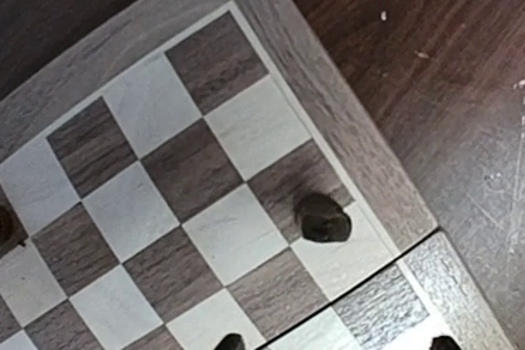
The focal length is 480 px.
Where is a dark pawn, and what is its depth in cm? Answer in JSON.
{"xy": [323, 222], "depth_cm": 14.3}
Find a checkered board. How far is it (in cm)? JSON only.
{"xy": [160, 246], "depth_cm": 17.2}
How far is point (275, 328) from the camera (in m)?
0.174
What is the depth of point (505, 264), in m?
0.213
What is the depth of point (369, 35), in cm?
21.2
